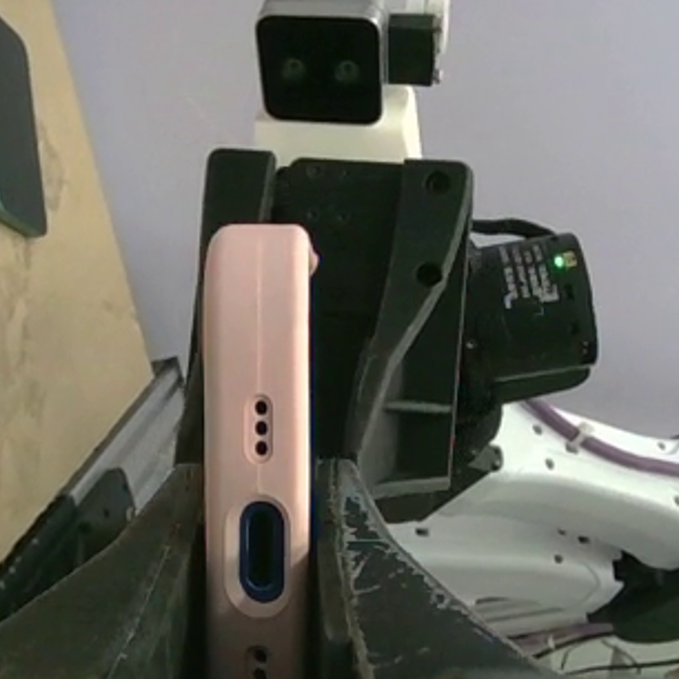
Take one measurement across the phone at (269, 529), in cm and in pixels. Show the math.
Real size ≈ 1.2 cm
Opposite edges: (205, 529), (310, 530)
Size in pixels = sqrt((310 - 205)^2 + (530 - 529)^2) = 105 px
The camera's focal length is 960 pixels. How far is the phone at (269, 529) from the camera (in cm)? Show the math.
Depth = focal length * real size / size in pixels = 960 * 1.2 / 105 = 11.0 cm
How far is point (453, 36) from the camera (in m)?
0.74
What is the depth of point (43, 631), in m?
0.08
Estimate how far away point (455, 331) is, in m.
0.30
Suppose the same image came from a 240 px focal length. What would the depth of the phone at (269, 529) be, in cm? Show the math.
Depth = focal length * real size / size in pixels = 240 * 1.2 / 105 = 2.7 cm
